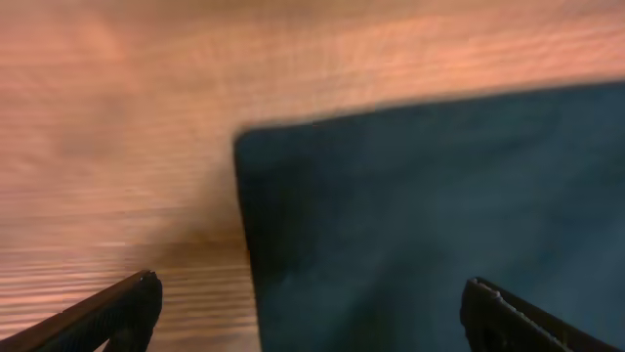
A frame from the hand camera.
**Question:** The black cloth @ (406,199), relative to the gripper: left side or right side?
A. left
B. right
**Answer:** B

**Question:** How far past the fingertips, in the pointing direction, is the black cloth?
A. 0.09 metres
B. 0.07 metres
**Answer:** B

